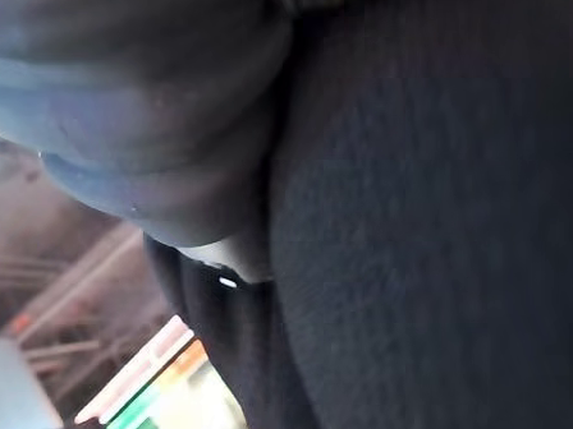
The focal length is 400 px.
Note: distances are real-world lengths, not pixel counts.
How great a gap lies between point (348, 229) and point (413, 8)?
35 millimetres

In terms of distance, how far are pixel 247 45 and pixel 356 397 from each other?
0.06 meters

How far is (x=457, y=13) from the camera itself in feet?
0.20

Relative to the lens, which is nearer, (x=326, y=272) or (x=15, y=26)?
(x=15, y=26)

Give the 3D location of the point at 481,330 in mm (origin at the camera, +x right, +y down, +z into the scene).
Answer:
(26, 16, 52)

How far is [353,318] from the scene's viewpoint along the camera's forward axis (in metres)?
0.07

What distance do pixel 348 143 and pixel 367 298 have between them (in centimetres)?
2.5

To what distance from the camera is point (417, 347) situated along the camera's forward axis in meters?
0.06

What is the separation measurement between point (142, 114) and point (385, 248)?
0.129 ft

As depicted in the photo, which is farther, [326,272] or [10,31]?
[326,272]

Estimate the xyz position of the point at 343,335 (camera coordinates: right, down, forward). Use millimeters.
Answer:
(10, 21, 68)

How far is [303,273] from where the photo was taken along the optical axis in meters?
0.07

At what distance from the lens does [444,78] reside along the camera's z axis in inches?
2.25

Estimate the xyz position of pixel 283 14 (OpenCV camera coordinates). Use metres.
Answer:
(0.000, -0.030, 0.064)

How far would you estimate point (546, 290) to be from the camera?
0.174ft

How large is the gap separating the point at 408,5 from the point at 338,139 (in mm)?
23

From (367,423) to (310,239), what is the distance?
0.03m

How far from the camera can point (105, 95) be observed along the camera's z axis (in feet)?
0.18

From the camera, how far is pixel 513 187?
56 mm

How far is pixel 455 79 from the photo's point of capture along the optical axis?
0.187 feet
